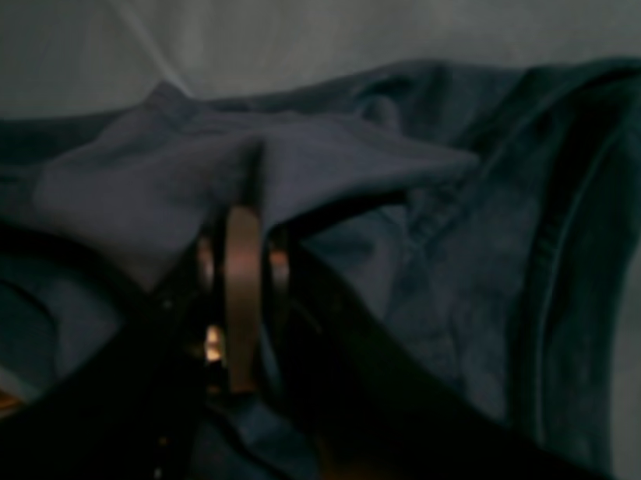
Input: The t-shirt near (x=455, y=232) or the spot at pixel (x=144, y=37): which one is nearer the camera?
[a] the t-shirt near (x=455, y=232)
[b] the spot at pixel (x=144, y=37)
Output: [a]
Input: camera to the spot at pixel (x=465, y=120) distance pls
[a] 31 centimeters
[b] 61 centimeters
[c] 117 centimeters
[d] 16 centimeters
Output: [d]
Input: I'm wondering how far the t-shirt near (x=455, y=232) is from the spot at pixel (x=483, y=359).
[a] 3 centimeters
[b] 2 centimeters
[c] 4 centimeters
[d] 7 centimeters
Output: [c]
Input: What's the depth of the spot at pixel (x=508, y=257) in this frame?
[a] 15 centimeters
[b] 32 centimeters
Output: [a]
